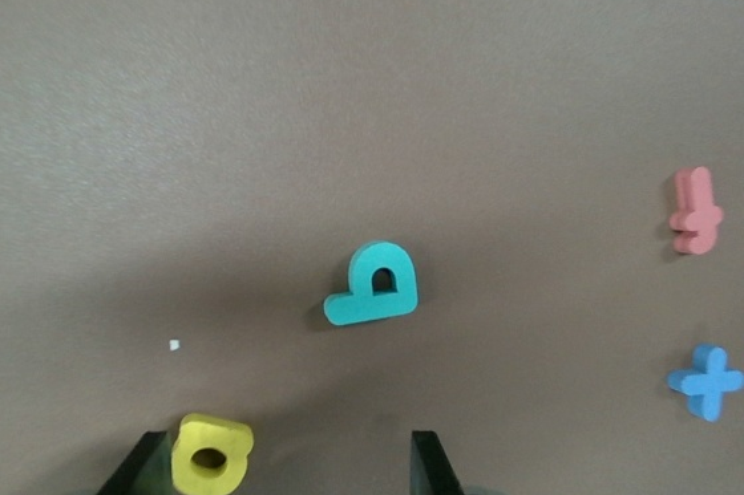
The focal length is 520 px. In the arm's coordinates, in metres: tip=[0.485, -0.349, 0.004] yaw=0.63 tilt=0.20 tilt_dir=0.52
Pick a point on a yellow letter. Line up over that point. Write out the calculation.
Yellow letter: pixel (210, 455)
Where the gripper would land: (285, 432)
Gap right in the image ≈ -0.026 m
Gap up in the image ≈ -0.006 m
Image right, in the arm's axes = (cos(yaw), sin(yaw)) = (cos(0.63), sin(0.63)) = (0.808, 0.589)
Image up, in the arm's axes = (-sin(yaw), cos(yaw)) = (-0.589, 0.808)
Move = gap right * image right + gap up * image up = -0.026 * (0.808, 0.589) + (-0.006) * (-0.589, 0.808) = (-0.017, -0.020) m
Goal = tip + move = (0.485, -0.349) + (-0.017, -0.020) = (0.468, -0.369) m
Length of the move = sqrt((-0.017)^2 + (-0.020)^2) = 0.026 m
Already lined up (within 0.02 m)? 0.026 >= 0.02, so no
